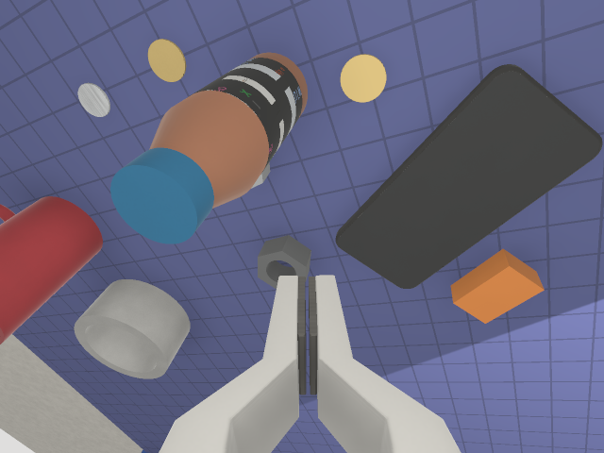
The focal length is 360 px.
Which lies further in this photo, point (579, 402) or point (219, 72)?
point (579, 402)

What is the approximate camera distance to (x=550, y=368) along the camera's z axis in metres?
0.304

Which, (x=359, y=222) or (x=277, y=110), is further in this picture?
(x=359, y=222)

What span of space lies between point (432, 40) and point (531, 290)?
0.566 feet

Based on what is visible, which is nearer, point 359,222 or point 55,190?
point 359,222

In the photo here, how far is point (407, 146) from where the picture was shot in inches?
8.73

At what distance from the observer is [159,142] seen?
0.125 metres

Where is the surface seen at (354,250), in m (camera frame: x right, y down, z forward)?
(0.039, 0.018, 0.268)

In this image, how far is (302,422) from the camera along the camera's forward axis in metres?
0.459

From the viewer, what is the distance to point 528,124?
192 millimetres

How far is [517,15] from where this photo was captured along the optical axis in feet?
0.567

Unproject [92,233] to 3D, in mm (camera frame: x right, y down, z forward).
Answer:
(-189, 6, 323)

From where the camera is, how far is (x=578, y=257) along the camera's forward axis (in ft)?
0.784

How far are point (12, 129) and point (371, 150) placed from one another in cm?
28.1

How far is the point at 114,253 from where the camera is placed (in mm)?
346

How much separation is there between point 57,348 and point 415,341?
0.477 m

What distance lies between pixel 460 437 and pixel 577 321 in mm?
209
